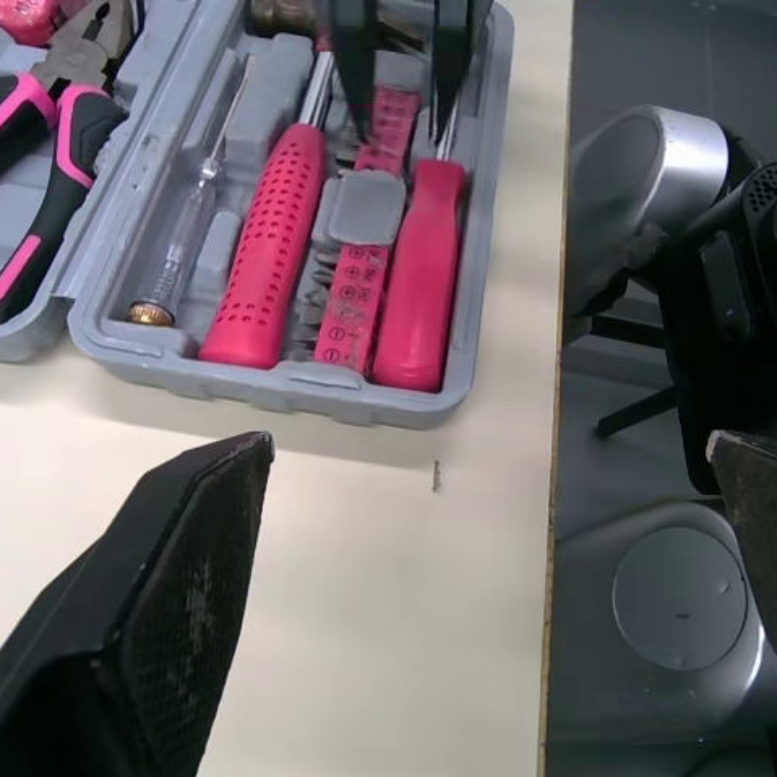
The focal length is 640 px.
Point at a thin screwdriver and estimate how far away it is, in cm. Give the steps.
Position in the image: (420, 296)
Endpoints: (397, 242), (458, 250)
Apparent size = sqrt((458 - 397)^2 + (250 - 242)^2) = 62 px
True size ≈ 2.1 cm
Distance from the camera = focal length * true size / apparent size = 640 * 2.1 / 62 = 21.7 cm
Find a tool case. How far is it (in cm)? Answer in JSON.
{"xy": [179, 77], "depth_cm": 24.0}
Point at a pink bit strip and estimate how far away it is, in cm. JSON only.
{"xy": [31, 244], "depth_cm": 19.8}
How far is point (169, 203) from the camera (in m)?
0.218
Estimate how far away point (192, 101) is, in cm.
23.5
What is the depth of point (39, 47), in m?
0.255
